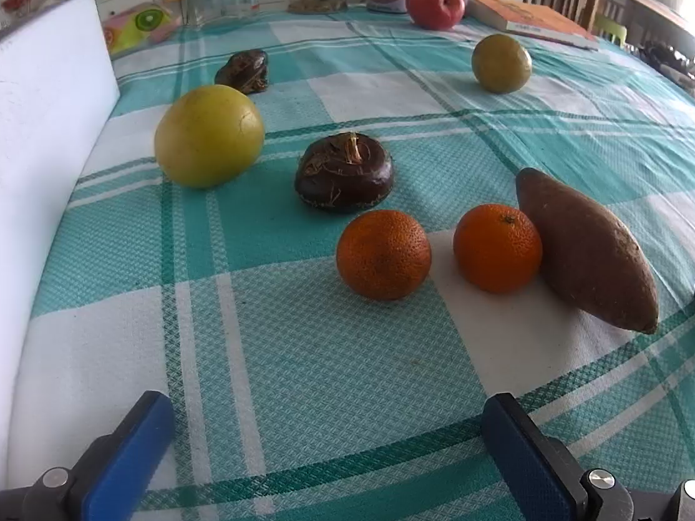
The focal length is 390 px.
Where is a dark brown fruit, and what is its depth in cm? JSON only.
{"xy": [344, 171], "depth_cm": 15.1}
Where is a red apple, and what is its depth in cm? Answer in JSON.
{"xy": [435, 2], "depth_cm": 32.8}
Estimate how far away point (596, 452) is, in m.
0.10
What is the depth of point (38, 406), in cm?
11.0
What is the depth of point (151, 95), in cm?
25.8
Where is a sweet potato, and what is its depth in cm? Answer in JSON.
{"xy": [586, 249], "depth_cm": 12.2}
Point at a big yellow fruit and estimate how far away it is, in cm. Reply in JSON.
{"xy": [208, 135], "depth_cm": 15.2}
